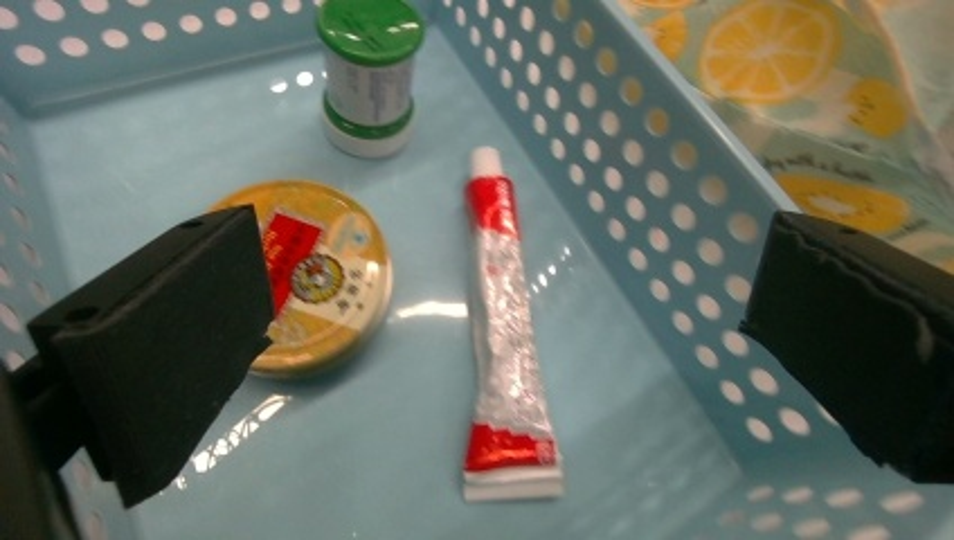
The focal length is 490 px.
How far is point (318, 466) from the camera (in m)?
0.161
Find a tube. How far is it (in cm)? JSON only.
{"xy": [502, 327], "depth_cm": 17.4}
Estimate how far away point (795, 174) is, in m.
0.207
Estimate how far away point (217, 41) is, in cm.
22.0
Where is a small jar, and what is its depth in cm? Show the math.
Pixel: (367, 73)
Edge pixels: (327, 78), (412, 78)
Size in the image = 412 - 327 = 85 px
Actual size ≈ 3.2 cm
Depth = focal length * actual size / size in the image = 490 * 3.2 / 85 = 18.4 cm
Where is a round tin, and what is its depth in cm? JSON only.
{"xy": [320, 275], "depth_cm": 16.5}
